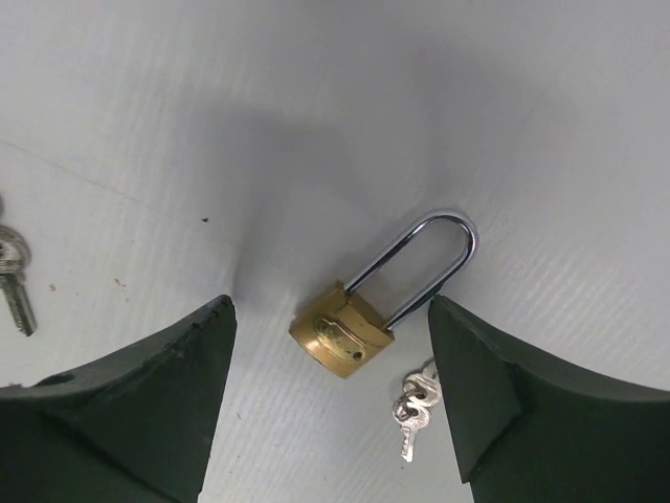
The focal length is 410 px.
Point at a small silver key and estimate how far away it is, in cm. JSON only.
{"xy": [15, 254], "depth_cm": 14.9}
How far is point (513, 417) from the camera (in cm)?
8.0
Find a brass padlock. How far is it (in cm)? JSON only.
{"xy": [340, 329], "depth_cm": 14.4}
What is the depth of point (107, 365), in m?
0.083
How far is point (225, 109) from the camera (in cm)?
12.9
